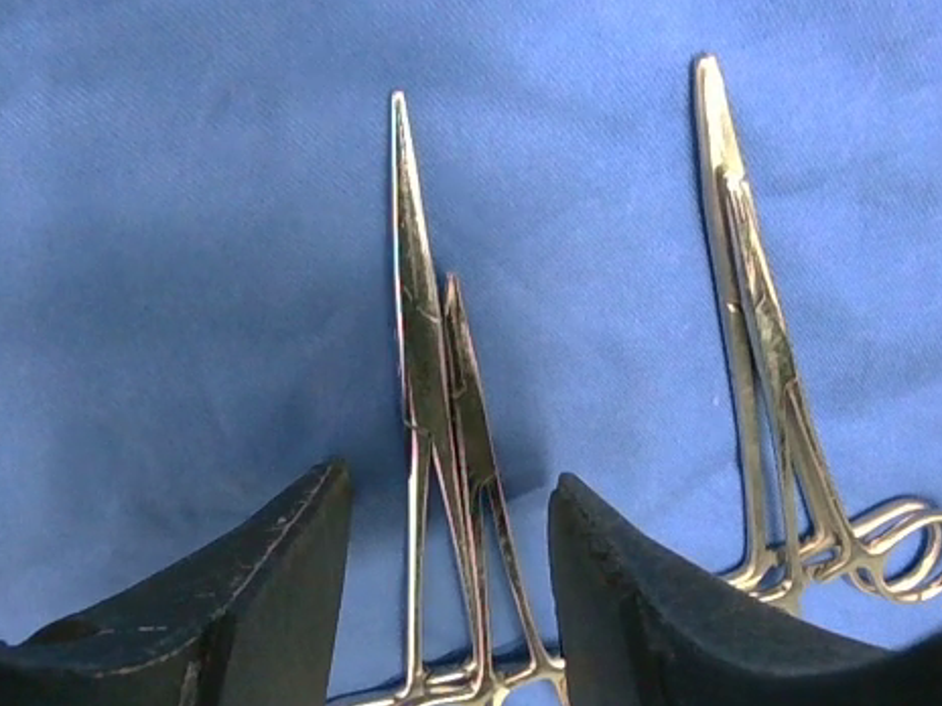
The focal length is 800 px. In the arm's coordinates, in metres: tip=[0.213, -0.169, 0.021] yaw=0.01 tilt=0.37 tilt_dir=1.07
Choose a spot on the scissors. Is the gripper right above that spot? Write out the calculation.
Scissors: at (849, 548)
Spot straight below the gripper: (443, 481)
Error right in the image ≈ 0.089 m
Error up in the image ≈ -0.028 m
Image right, in the arm's axes = (cos(yaw), sin(yaw)) = (cos(0.01), sin(0.01)) = (1.000, 0.010)
Image up, in the arm's axes = (-sin(yaw), cos(yaw)) = (-0.010, 1.000)
Move = error right × image right + error up × image up = 0.089 × (1.000, 0.010) + (-0.028) × (-0.010, 1.000) = (0.089, -0.027) m
Goal = tip + move = (0.213, -0.169) + (0.089, -0.027) = (0.302, -0.196) m
Distance to move = √(0.089² + (-0.027)²) = 0.093 m
Lined up (within 0.02 m)? 0.093 ≥ 0.02, so no
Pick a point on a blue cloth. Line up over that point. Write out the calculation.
Blue cloth: at (106, 315)
Spot straight below the gripper: (443, 481)
Error right in the image ≈ -0.053 m
Error up in the image ≈ 0.039 m
Image right, in the arm's axes = (cos(yaw), sin(yaw)) = (cos(0.01), sin(0.01)) = (1.000, 0.010)
Image up, in the arm's axes = (-sin(yaw), cos(yaw)) = (-0.010, 1.000)
Move = error right × image right + error up × image up = -0.053 × (1.000, 0.010) + 0.039 × (-0.010, 1.000) = (-0.053, 0.038) m
Goal = tip + move = (0.213, -0.169) + (-0.053, 0.038) = (0.160, -0.131) m
Distance to move = √((-0.053)² + 0.038²) = 0.065 m
Already lined up (within 0.02 m)? 0.065 ≥ 0.02, so no
